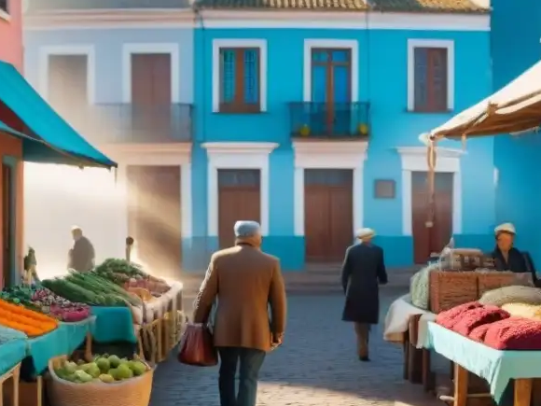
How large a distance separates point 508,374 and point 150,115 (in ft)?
83.2

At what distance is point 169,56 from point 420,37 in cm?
723

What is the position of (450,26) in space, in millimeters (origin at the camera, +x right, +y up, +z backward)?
(5175, 5072, -32477)

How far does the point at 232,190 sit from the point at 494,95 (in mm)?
21743

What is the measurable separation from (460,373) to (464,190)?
23674mm

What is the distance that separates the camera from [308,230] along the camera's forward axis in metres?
32.2

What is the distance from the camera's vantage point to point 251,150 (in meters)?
32.0

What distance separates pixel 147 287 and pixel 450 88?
19.4 m

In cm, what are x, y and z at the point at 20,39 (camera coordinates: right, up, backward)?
(-360, 234, -1624)

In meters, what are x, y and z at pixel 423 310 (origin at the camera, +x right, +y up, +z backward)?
(1.62, -1.14, -11.83)

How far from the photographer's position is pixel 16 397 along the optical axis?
27.5 feet

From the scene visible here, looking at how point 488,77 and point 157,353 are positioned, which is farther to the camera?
point 488,77

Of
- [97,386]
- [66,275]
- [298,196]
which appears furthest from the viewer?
[298,196]

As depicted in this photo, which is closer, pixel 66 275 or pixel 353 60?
pixel 66 275

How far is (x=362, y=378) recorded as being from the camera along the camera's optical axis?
517 inches

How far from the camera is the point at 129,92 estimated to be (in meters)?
32.2

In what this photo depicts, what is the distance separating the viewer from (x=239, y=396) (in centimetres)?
908

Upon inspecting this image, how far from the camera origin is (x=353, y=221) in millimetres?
32212

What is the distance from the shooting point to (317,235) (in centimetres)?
3223

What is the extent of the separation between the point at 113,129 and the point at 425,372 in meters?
21.1

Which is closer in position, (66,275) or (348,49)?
(66,275)

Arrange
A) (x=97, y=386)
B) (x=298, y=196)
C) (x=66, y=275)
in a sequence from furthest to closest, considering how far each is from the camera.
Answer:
(x=298, y=196)
(x=66, y=275)
(x=97, y=386)

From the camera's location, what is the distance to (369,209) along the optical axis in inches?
1266
